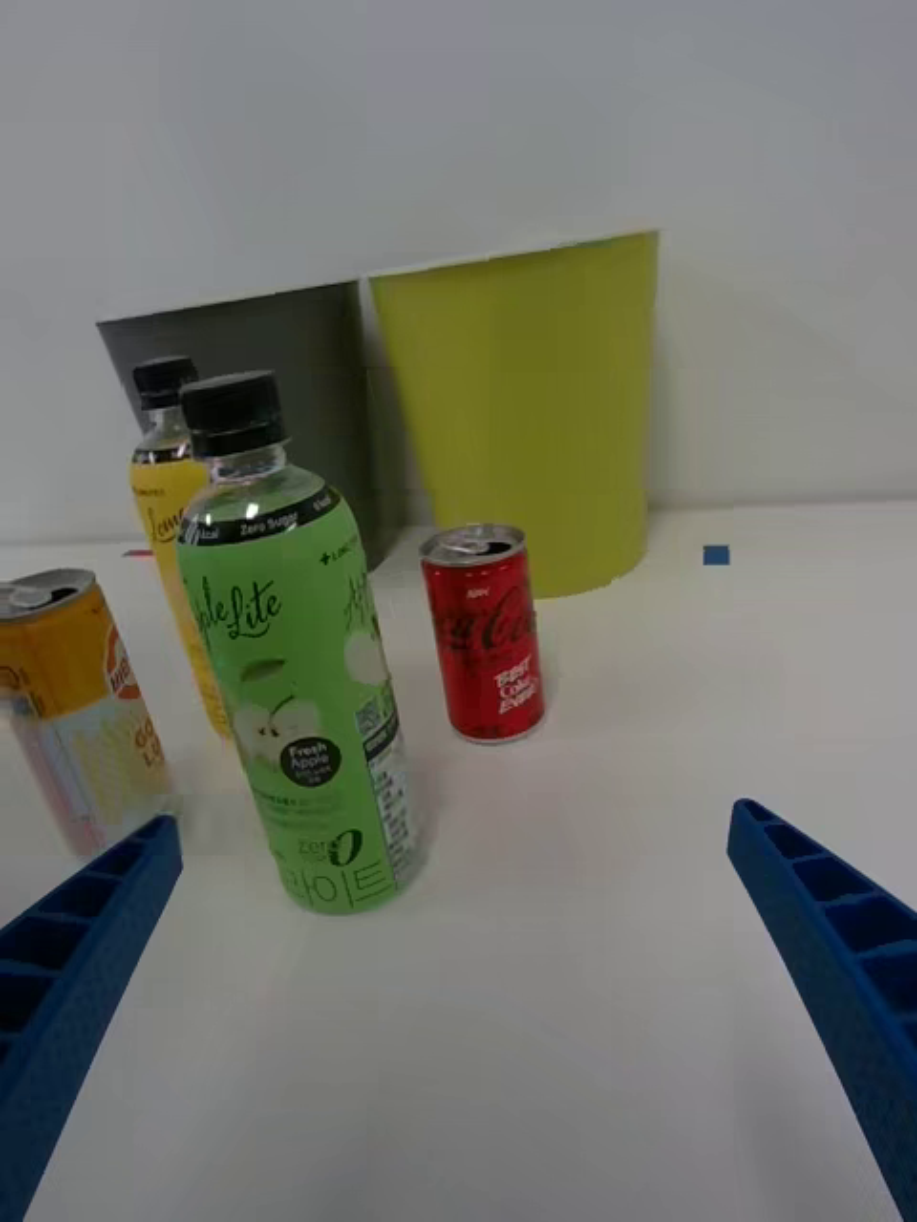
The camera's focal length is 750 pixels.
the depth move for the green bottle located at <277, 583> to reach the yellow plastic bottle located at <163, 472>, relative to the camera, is farther
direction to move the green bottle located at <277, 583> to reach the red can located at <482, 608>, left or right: right
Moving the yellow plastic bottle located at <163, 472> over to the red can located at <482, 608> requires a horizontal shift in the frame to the right.
